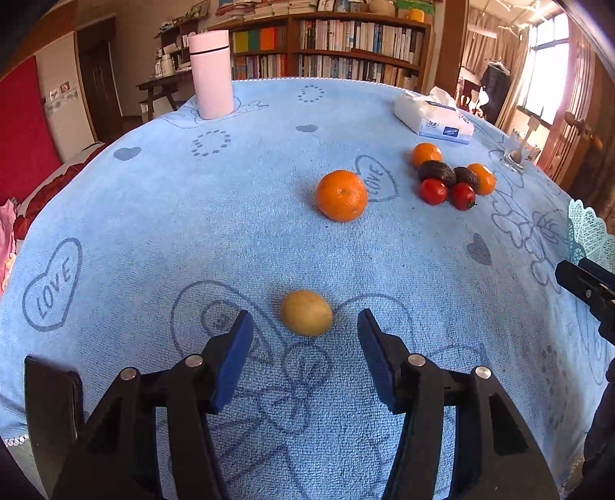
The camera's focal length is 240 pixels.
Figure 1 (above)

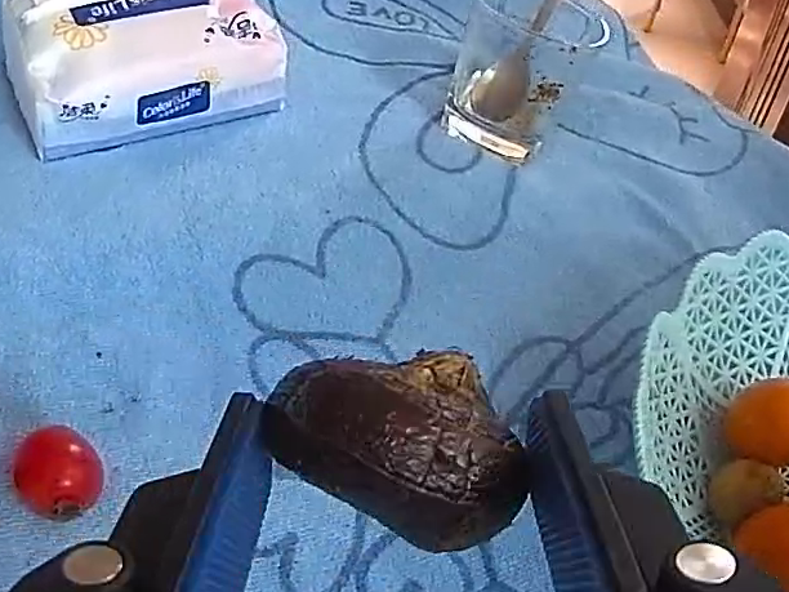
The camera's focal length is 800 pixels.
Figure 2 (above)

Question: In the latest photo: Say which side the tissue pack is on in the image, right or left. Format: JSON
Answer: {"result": "left"}

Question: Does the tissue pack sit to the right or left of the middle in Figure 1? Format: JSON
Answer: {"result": "right"}

